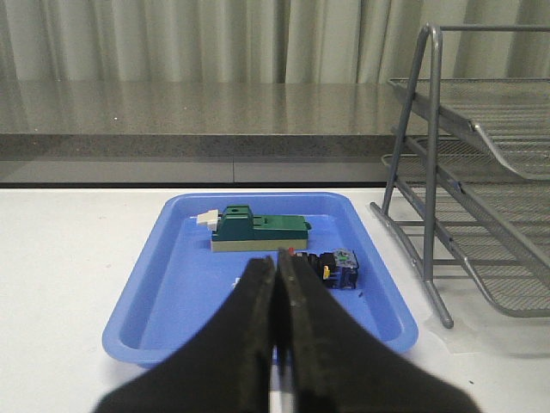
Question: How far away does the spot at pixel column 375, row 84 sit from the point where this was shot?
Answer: 1202 mm.

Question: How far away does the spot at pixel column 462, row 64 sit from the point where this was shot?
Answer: 1210 mm.

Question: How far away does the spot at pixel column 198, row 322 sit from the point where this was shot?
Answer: 407 mm.

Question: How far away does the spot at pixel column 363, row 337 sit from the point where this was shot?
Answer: 74 mm.

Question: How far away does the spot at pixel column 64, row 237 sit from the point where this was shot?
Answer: 568 mm.

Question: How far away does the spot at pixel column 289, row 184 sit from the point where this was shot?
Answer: 744 mm.

